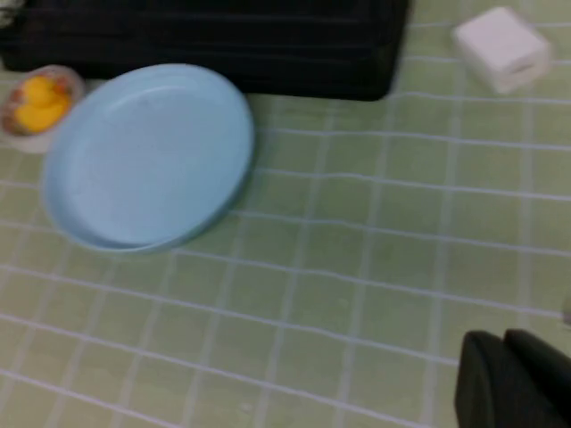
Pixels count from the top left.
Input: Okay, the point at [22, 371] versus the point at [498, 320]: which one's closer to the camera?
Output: Going with the point at [498, 320].
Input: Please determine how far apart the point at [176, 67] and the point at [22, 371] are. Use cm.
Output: 27.8 centimetres or so.
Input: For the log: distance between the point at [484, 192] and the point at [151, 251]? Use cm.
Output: Approximately 25.0 centimetres.
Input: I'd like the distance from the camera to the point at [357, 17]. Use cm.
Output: Its depth is about 45.7 centimetres.
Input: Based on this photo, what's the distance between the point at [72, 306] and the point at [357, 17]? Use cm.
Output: Best guess: 32.8 centimetres.
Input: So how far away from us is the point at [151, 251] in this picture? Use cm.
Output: I'd say 41.8 centimetres.
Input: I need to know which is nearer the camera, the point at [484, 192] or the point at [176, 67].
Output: That would be the point at [484, 192].
